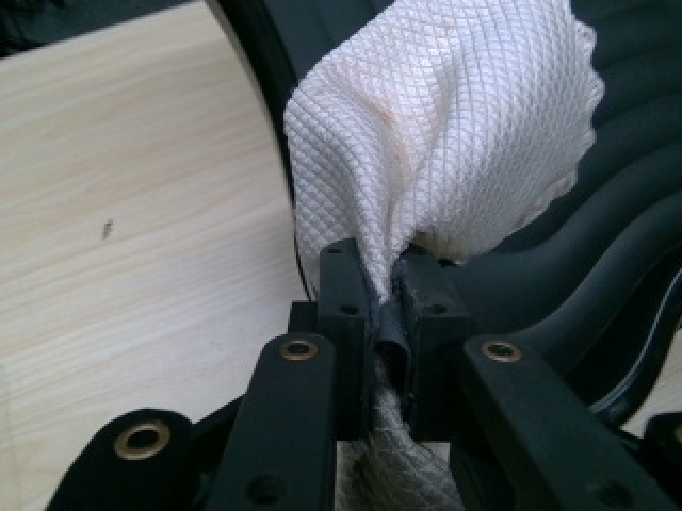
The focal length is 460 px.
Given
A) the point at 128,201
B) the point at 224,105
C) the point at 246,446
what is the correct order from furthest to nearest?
the point at 224,105 → the point at 128,201 → the point at 246,446

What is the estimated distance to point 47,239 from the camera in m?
0.309

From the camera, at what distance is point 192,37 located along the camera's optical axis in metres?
0.404

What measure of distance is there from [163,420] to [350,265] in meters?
0.047

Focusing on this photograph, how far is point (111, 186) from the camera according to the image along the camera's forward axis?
329 mm

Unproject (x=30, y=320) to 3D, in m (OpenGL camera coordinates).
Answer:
(-0.194, -0.041, -0.283)

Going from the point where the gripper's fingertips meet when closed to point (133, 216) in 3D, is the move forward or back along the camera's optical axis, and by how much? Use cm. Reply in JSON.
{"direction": "forward", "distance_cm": 20.4}

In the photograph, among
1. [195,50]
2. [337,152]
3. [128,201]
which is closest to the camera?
[337,152]

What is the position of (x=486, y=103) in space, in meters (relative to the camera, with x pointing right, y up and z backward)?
(0.033, 0.034, -0.103)

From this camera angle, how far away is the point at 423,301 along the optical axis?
3.26 inches

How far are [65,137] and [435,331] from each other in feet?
1.225

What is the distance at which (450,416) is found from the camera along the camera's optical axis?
81 mm

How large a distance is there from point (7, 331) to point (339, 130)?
0.283m

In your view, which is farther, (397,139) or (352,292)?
(397,139)

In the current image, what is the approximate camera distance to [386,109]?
114mm

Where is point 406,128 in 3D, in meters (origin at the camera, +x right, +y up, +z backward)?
(0.016, 0.031, -0.113)

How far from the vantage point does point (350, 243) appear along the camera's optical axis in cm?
10.6

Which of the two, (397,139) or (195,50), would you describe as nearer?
(397,139)

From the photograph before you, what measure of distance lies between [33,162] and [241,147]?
16.0 cm

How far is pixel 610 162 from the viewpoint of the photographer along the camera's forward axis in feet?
0.536

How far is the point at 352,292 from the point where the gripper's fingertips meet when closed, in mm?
28

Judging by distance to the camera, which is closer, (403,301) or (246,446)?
(246,446)

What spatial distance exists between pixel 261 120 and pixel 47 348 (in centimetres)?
21.5

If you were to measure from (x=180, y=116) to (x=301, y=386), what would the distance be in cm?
34.5

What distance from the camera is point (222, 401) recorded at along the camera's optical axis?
258mm

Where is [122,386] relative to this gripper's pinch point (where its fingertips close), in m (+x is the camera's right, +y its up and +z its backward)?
(-0.134, -0.069, -0.150)

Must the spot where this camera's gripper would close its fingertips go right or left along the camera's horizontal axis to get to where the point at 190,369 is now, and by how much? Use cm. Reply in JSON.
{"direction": "left", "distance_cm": 9.6}
